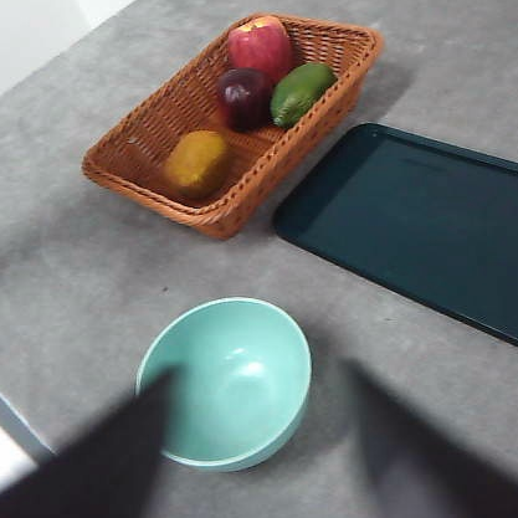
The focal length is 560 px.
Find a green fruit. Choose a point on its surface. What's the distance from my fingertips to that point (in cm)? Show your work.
Where the fingertips would meet: pixel (262, 378), depth ~ 12.3 cm
Green fruit: pixel (299, 91), depth ~ 54.5 cm
Ahead = object depth - fingertip depth = 54.5 - 12.3 = 42.2 cm
Right of the fingertips ~ 3.9 cm
Down from the fingertips ~ -17.9 cm
Total distance = sqrt(ahead**2 + right**2 + down**2) = sqrt(42.2**2 + 3.9**2 + (-17.9)**2) = 46.0 cm
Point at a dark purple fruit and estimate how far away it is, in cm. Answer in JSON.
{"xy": [244, 96], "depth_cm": 56.1}
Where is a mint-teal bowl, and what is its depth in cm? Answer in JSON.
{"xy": [229, 381], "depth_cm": 41.6}
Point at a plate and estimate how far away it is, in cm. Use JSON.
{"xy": [460, 232], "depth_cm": 45.6}
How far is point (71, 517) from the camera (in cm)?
6.9
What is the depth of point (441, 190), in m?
0.49
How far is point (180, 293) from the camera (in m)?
0.49
